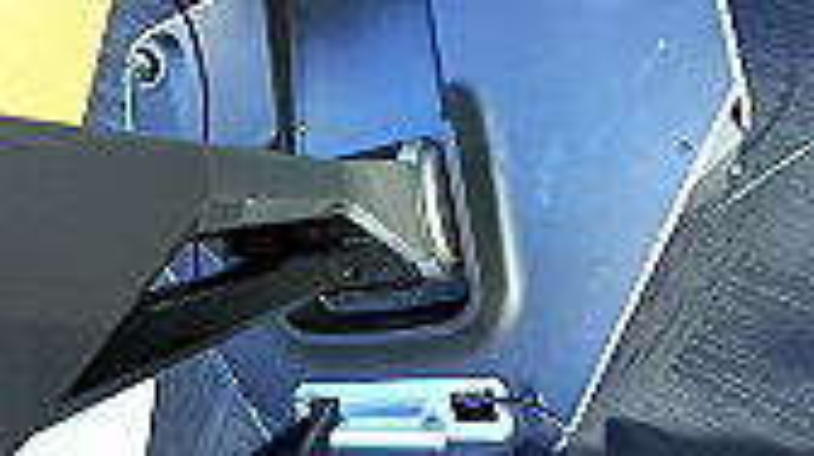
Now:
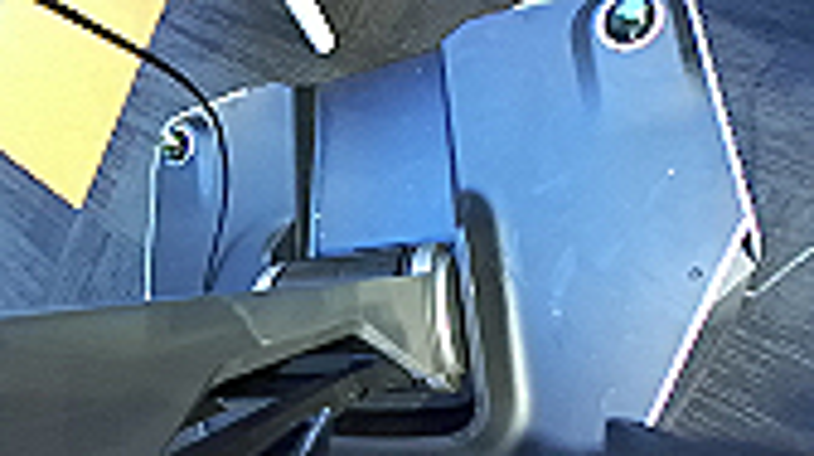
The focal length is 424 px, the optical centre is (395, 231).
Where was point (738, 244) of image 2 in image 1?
[728, 112]
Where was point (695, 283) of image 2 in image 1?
[683, 157]
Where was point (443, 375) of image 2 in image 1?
[434, 261]
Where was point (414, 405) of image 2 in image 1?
[410, 303]
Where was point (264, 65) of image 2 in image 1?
out of view
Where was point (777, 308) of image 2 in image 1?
[763, 198]
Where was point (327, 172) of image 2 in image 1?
[307, 84]
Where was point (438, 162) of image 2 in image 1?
[422, 59]
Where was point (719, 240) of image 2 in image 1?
[709, 111]
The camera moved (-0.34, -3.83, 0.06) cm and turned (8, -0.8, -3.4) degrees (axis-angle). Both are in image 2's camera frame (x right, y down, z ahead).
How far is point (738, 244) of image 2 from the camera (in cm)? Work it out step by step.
Match in image 1: (728, 112)
Lens distortion: small
With the camera's turn undone = (728, 112) rotated by (-8, 0.8, 3.4) degrees = (734, 192)
Shift in y = 192 - 244 = -52 px
Pixels from centre = 192 - 231 = -39 px
Depth = (focal length · move down - pixels from centre · move ahead) / shift = (424 · (-3.83) - (-39) · 0.06) / (-52) = (-1623.92 - (-2.34)) / (-52) = -1621.58 / (-52) = 31.2 cm
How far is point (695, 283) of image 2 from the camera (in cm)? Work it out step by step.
Match in image 1: (683, 157)
Lens distortion: small
With the camera's turn undone = (683, 157) rotated by (-8, 0.8, 3.4) degrees = (690, 234)
Shift in y = 234 - 283 = -49 px
Pixels from centre = 234 - 231 = 3 px
Depth = (focal length · move down - pixels from centre · move ahead) / shift = (424 · (-3.83) - 3 · 0.06) / (-49) = (-1623.92 - 0.18) / (-49) = -1624.1 / (-49) = 33.1 cm
